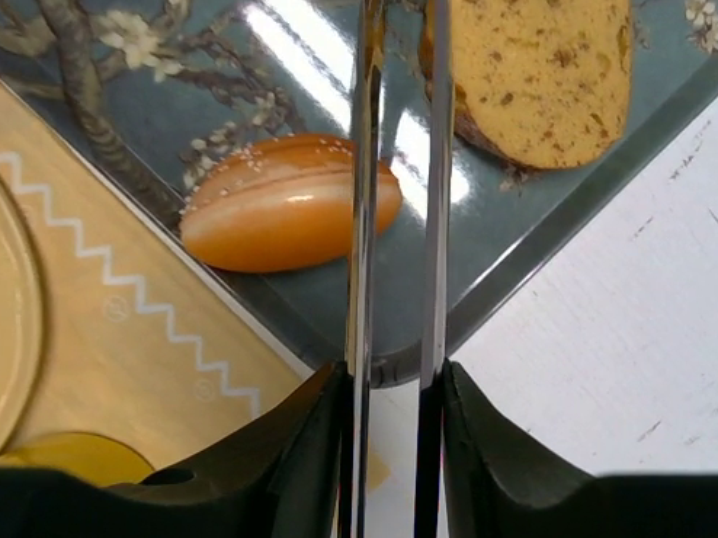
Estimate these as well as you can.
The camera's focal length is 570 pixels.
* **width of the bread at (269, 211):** 6 cm
